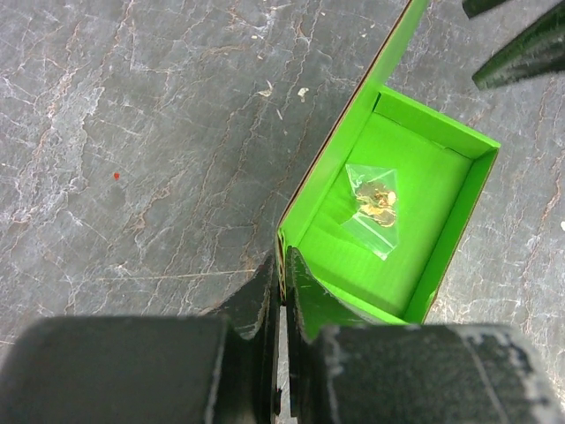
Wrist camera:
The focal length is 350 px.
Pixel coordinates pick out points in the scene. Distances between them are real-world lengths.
If I drew a straight line from the point at (479, 107) to the point at (368, 280), how long would it be? Roughly 14.9 centimetres.
Which is further off, the point at (337, 315) or the point at (479, 107)? The point at (479, 107) is further away.
What's the camera's distance to the point at (258, 104)? Close to 22.8 centimetres.
Guess how far the point at (303, 84) is from the lens. 23.4 centimetres or so.
How far does the camera sit from the point at (466, 302)? The camera is 22.0 centimetres from the point at (466, 302).
